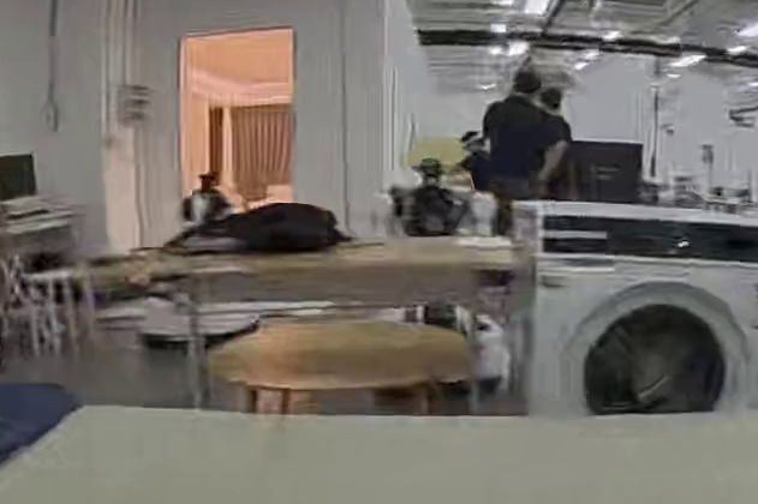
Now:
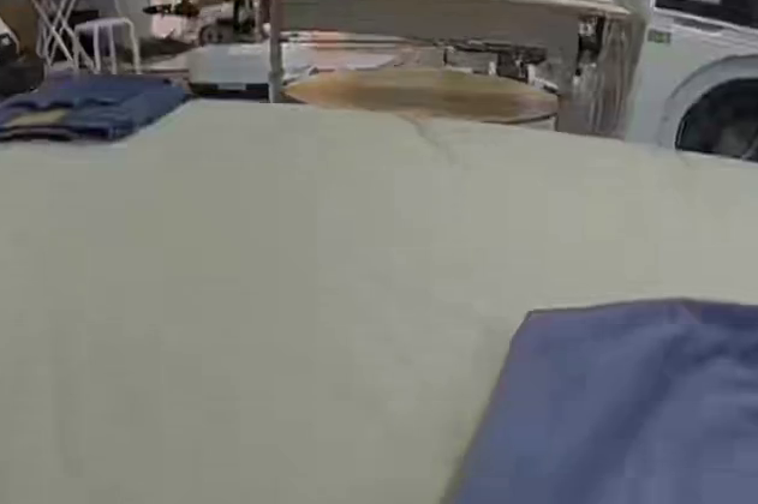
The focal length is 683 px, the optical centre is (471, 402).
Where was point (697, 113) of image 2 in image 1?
[607, 344]
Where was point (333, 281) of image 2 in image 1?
out of view
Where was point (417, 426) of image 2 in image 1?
out of view
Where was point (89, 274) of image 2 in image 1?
out of view
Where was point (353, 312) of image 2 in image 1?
out of view
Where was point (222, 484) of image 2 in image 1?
out of view
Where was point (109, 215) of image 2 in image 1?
out of view
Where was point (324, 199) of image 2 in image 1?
out of view
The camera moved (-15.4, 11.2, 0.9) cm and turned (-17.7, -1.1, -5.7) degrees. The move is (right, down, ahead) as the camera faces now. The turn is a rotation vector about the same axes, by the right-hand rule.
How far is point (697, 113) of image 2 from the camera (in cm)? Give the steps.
In image 1: (607, 344)
Lens distortion: too large to triangulate
Estimated depth ≈ 141.0 cm
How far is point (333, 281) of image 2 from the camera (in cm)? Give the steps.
In image 1: out of view, so can't triangulate
Estimated depth ≈ 46.8 cm
